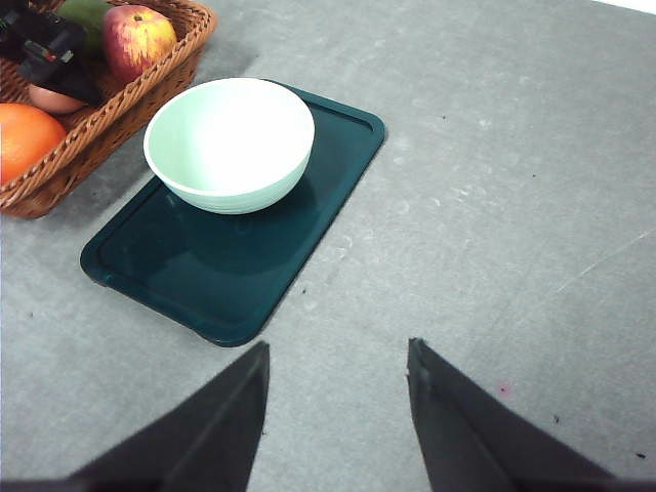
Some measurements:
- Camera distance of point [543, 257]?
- 379 millimeters.
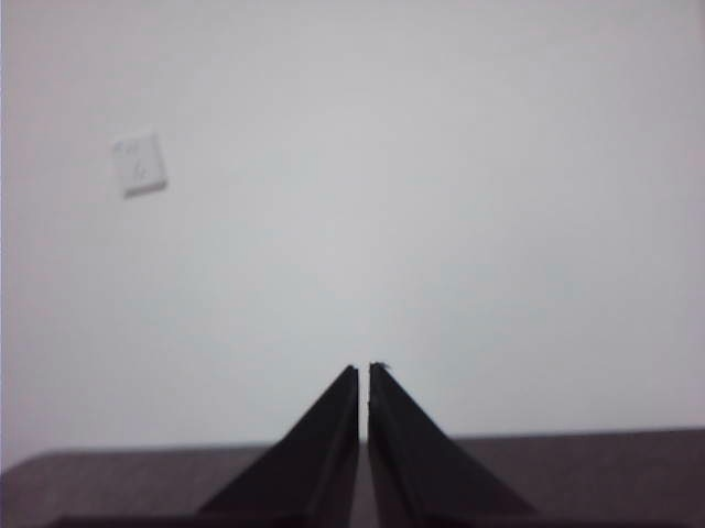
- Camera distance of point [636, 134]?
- 667 millimeters.
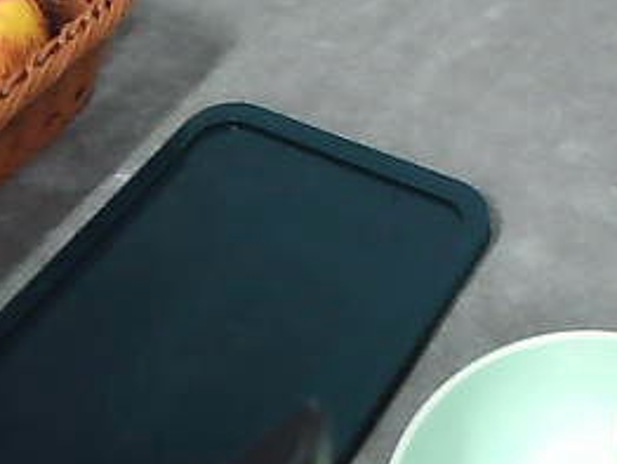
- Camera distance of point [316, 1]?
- 584 millimeters.
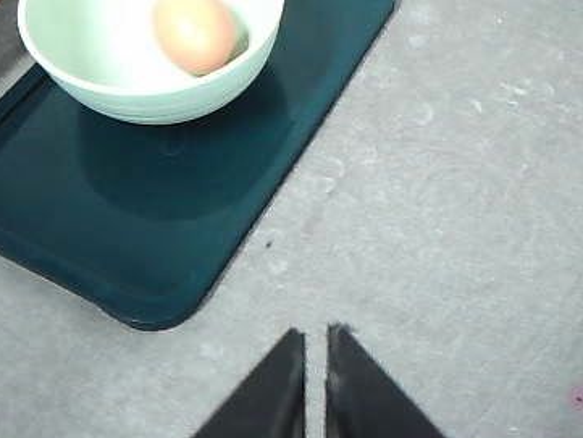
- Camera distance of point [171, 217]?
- 371 millimeters.
